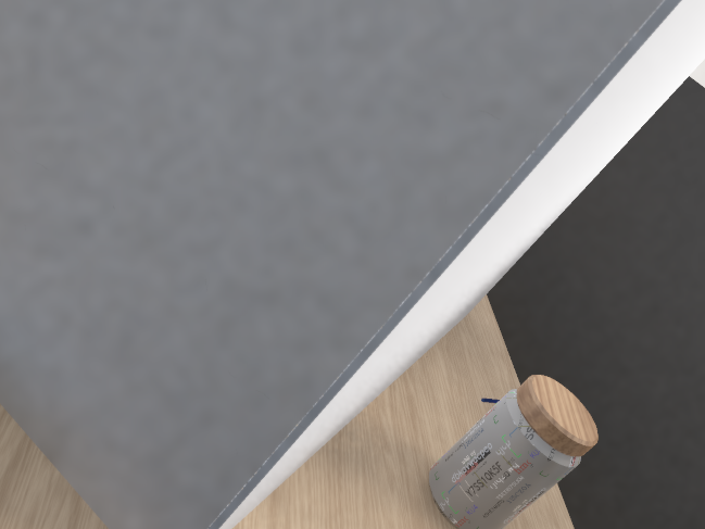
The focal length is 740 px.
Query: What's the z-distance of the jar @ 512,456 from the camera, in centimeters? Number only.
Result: 46.2
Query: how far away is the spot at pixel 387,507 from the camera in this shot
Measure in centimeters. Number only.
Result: 47.0
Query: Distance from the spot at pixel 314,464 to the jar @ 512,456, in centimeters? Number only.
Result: 12.3
